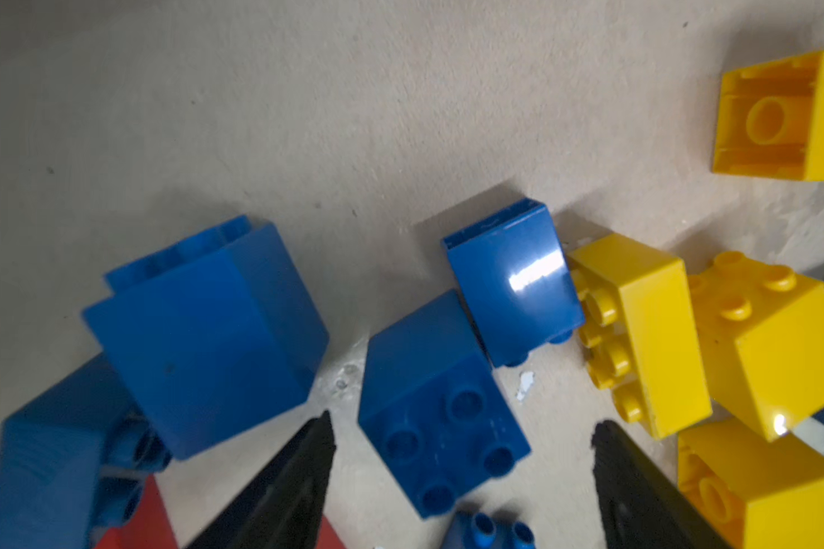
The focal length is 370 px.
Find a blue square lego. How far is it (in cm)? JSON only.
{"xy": [440, 403], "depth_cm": 8.6}
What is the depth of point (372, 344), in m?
0.12
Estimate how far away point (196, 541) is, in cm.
6.0
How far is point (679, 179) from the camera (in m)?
0.13
